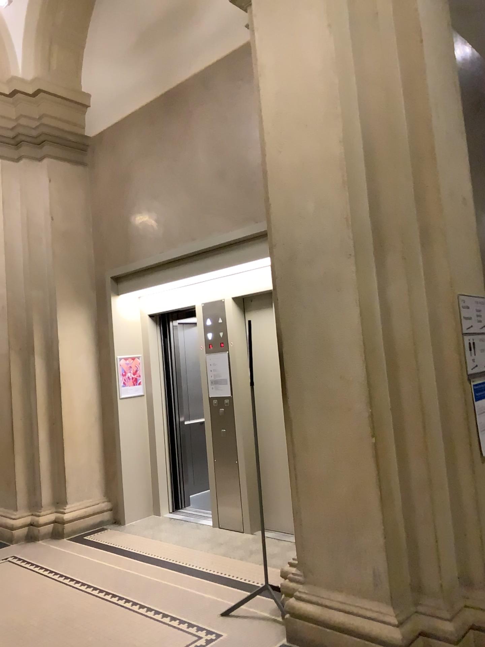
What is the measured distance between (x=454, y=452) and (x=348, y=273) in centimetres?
110

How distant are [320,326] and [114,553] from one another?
3.00 m

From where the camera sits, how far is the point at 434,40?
3053mm

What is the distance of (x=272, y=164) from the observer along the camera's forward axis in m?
3.15

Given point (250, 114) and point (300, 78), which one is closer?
point (300, 78)

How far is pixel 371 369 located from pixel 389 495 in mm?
659

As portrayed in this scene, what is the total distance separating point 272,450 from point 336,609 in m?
2.06

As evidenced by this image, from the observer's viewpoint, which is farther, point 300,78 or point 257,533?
point 257,533

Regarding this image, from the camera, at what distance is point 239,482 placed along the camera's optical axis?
488 cm

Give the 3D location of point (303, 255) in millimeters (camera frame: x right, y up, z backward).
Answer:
(347, 344, -3021)

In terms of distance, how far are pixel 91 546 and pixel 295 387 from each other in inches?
119

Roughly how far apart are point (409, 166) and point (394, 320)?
0.86 metres

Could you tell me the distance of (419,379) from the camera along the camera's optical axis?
112 inches

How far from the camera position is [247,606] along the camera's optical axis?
3.43 meters

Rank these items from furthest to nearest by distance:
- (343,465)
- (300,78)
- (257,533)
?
(257,533), (300,78), (343,465)

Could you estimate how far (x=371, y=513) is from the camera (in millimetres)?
2711

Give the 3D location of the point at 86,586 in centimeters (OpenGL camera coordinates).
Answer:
(-113, -196, -392)

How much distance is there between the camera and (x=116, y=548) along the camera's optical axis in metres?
4.74

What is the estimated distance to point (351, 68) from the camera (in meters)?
2.96

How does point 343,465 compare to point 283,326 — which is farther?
point 283,326

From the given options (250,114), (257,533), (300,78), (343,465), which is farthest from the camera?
(257,533)

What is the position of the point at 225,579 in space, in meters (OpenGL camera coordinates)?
(-0.12, -1.89, -3.88)

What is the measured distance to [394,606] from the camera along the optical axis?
2680 mm
